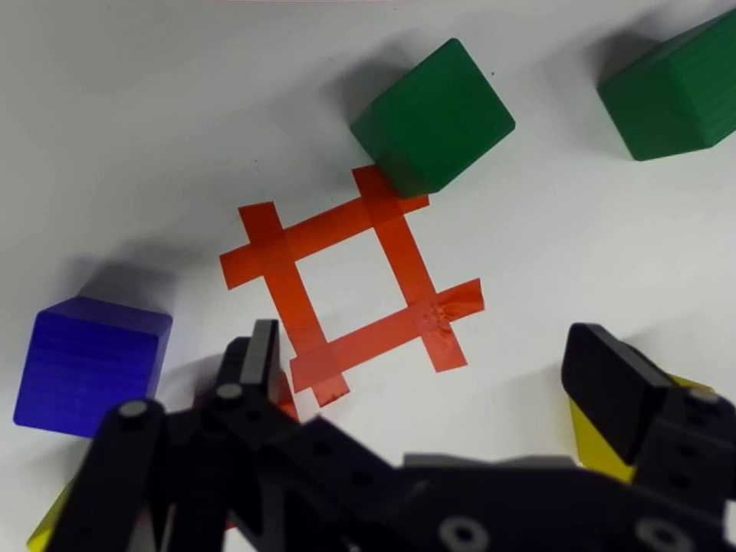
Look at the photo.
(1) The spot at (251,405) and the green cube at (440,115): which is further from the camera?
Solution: The green cube at (440,115) lies farther out.
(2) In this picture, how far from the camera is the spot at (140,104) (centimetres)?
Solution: About 25.1 centimetres from the camera.
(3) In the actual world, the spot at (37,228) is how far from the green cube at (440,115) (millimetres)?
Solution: Looks like 200 millimetres.
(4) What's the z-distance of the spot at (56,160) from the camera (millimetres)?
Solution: Looks like 244 millimetres.
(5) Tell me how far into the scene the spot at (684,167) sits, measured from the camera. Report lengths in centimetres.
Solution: It's roughly 32.6 centimetres from the lens.
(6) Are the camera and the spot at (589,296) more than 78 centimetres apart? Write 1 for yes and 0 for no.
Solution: 0
